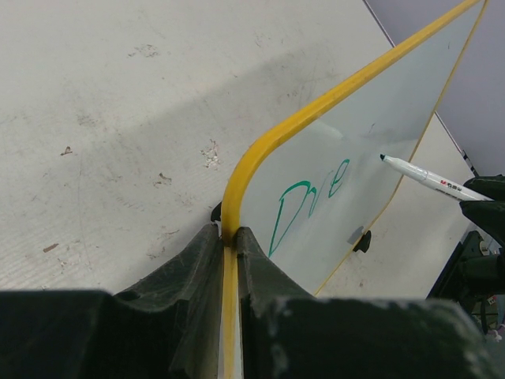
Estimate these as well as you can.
> how far till the fingertips are even with the white marker
2.6 inches
> Looking at the gripper, is the white marker off to its left or its right?
right
